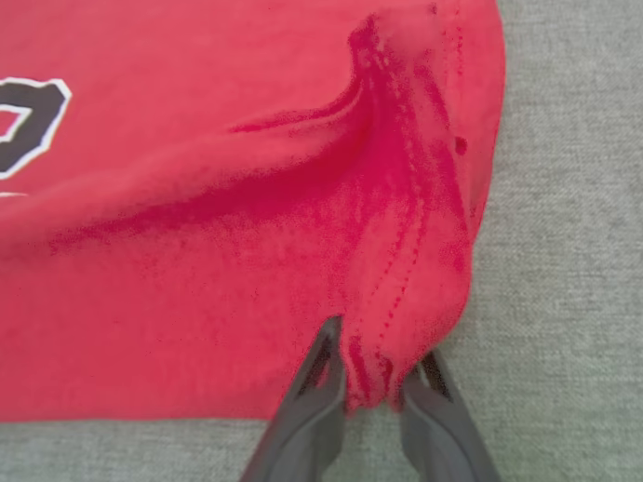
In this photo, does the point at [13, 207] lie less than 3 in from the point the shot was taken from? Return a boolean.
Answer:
false
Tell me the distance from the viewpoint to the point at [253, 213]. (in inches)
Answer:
roughly 4.7 in
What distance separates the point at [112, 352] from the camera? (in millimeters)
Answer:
roughly 116 mm
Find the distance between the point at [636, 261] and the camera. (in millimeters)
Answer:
roughly 96 mm
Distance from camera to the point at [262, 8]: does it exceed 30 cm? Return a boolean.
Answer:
false
